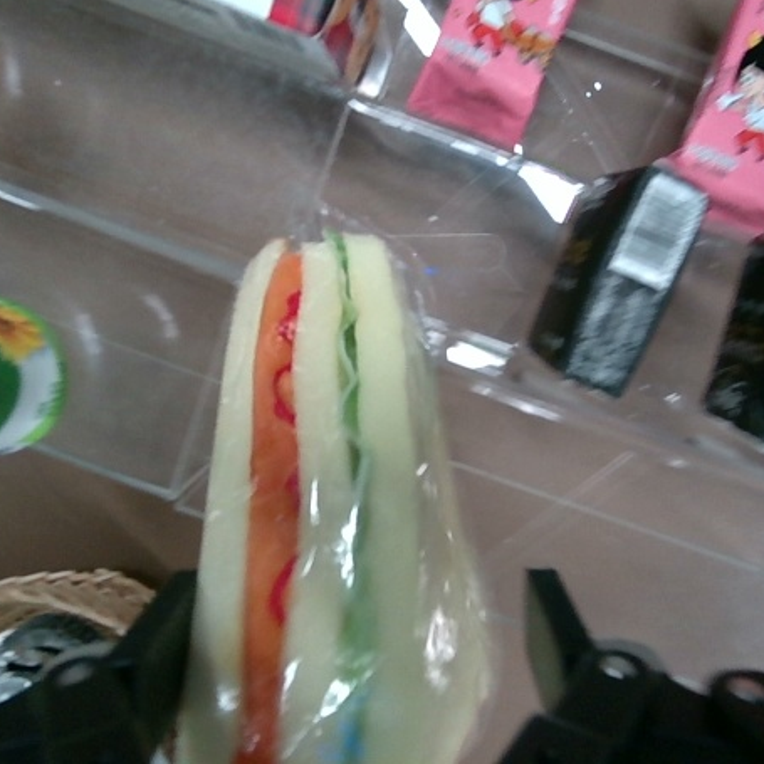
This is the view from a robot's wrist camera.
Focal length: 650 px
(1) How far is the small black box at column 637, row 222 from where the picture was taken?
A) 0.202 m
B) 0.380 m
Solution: A
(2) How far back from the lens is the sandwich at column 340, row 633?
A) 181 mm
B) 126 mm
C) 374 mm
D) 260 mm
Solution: B
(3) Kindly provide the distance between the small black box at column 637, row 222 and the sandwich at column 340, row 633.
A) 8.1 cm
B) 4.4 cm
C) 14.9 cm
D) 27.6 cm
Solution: C
